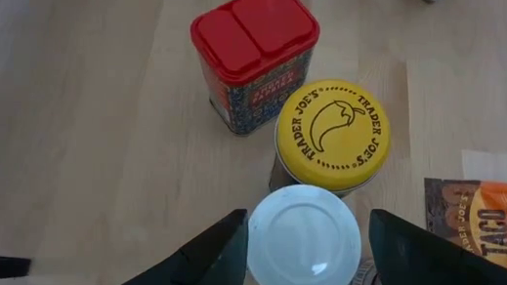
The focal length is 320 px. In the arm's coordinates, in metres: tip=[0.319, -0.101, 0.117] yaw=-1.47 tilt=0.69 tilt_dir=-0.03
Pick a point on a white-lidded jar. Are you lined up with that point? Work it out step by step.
White-lidded jar: at (304, 244)
Going straight down, the gripper lands at: (305, 229)
Error right in the image ≈ -0.001 m
Error up in the image ≈ -0.006 m
Image right, in the arm's axes = (cos(yaw), sin(yaw)) = (cos(-1.47), sin(-1.47)) = (0.101, -0.995)
Image up, in the arm's axes = (-sin(yaw), cos(yaw)) = (0.995, 0.101)
Move = error right × image right + error up × image up = -0.001 × (0.101, -0.995) + (-0.006) × (0.995, 0.101) = (-0.006, 0.000) m
Target = tip + move = (0.319, -0.101) + (-0.006, 0.000) = (0.313, -0.101) m
Distance to move = √((-0.006)² + 0.000²) = 0.006 m
Lined up (within 0.02 m)? 0.006 < 0.02, so yes
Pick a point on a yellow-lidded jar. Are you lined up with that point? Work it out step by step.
Yellow-lidded jar: at (332, 136)
Going straight down, the gripper lands at: (305, 229)
Error right in the image ≈ 0.012 m
Error up in the image ≈ 0.038 m
Image right, in the arm's axes = (cos(yaw), sin(yaw)) = (cos(-1.47), sin(-1.47)) = (0.101, -0.995)
Image up, in the arm's axes = (-sin(yaw), cos(yaw)) = (0.995, 0.101)
Move = error right × image right + error up × image up = 0.012 × (0.101, -0.995) + 0.038 × (0.995, 0.101) = (0.039, -0.008) m
Target = tip + move = (0.319, -0.101) + (0.039, -0.008) = (0.358, -0.109) m
Distance to move = √(0.039² + (-0.008)²) = 0.040 m
Lined up (within 0.02 m)? 0.040 ≥ 0.02, so no
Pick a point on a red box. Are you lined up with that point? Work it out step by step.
Red box: at (255, 50)
Going straight down, the gripper lands at: (305, 229)
Error right in the image ≈ -0.021 m
Error up in the image ≈ 0.098 m
Image right, in the arm's axes = (cos(yaw), sin(yaw)) = (cos(-1.47), sin(-1.47)) = (0.101, -0.995)
Image up, in the arm's axes = (-sin(yaw), cos(yaw)) = (0.995, 0.101)
Move = error right × image right + error up × image up = -0.021 × (0.101, -0.995) + 0.098 × (0.995, 0.101) = (0.095, 0.031) m
Target = tip + move = (0.319, -0.101) + (0.095, 0.031) = (0.414, -0.070) m
Distance to move = √(0.095² + 0.031²) = 0.100 m
Lined up (within 0.02 m)? 0.100 ≥ 0.02, so no
